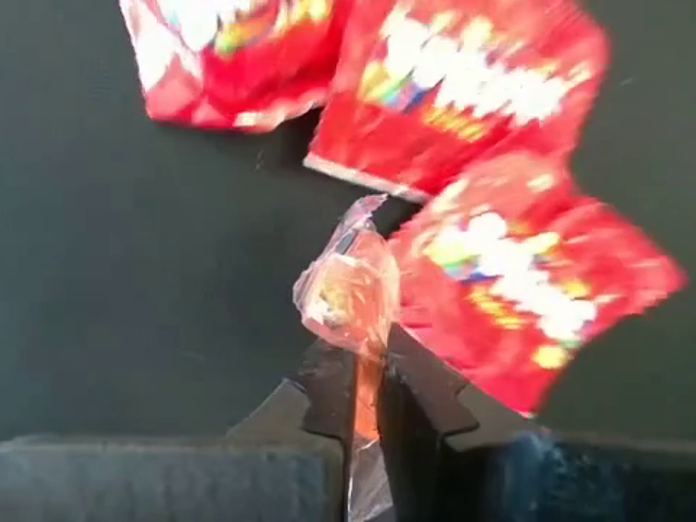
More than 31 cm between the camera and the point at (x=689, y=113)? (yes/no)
No.

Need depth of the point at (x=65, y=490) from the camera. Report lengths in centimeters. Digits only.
3.3

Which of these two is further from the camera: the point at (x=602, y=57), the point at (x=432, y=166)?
point at (x=602, y=57)

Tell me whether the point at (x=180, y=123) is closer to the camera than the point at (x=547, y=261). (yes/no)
Yes.

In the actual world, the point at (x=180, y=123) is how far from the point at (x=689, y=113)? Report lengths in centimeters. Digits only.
17.4

